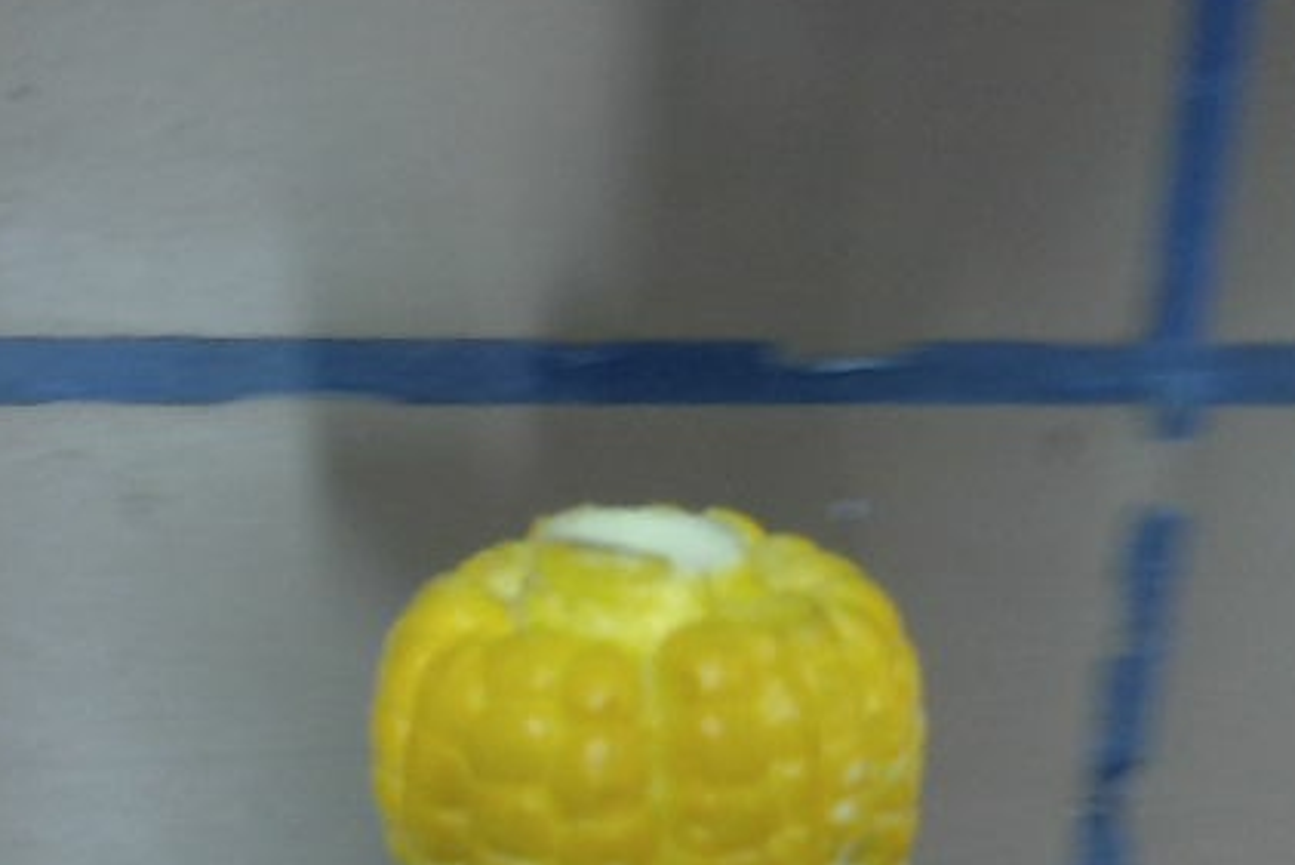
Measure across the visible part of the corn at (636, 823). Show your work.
Real size: about 4.3 cm
Opposite edges: (386, 823), (915, 823)
Size in pixels = 915 - 386 = 529 px
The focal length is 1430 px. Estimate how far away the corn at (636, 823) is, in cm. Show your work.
Depth = focal length * real size / size in pixels = 1430 * 4.3 / 529 = 11.6 cm
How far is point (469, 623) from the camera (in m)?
0.115
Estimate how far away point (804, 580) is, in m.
0.120
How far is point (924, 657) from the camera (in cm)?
22.8
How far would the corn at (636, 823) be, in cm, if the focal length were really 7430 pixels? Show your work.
Depth = focal length * real size / size in pixels = 7430 * 4.3 / 529 = 60.4 cm
